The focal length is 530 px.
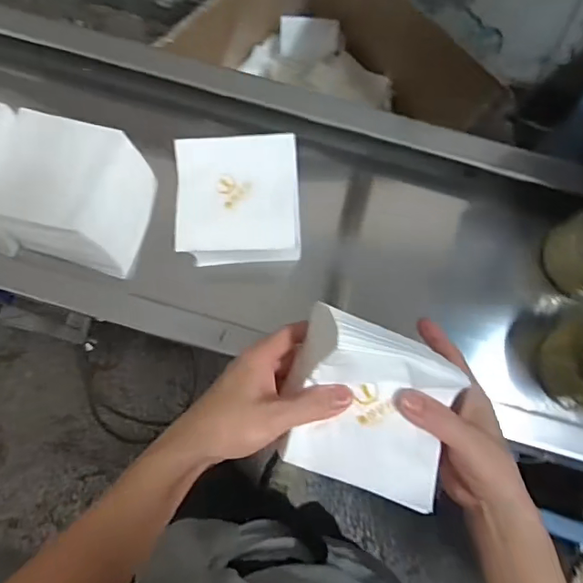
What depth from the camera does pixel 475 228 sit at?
2.160 ft

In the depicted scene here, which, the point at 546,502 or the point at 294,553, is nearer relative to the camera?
the point at 294,553

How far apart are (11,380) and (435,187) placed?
1.259 meters

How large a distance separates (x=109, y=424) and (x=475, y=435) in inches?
49.79

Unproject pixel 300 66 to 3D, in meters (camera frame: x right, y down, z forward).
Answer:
(0.016, -0.440, 1.020)

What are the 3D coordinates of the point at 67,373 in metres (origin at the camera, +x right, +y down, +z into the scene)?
(-0.616, 0.221, 1.450)

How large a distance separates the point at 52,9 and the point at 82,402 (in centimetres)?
122.3

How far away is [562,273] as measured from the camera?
23.15 inches

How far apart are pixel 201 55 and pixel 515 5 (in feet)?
2.742

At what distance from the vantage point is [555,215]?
59.9 cm

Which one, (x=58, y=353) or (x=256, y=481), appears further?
(x=58, y=353)

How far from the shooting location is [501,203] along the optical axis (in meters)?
0.628

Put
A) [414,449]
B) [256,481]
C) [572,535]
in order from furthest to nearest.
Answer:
[572,535]
[256,481]
[414,449]

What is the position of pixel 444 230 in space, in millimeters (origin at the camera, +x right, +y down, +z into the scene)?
(194, -79, 687)

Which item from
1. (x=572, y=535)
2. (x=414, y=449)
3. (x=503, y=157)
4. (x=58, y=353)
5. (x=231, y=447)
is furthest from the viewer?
(x=58, y=353)

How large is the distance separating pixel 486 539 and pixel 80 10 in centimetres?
180.0

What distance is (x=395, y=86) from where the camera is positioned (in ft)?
3.377

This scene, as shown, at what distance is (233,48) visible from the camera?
1.002m

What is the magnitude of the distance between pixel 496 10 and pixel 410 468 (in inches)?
49.65

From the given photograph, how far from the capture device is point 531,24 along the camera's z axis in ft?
4.112

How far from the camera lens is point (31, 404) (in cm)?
143.7

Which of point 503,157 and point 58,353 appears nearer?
point 503,157

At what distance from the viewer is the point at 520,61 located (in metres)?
1.354
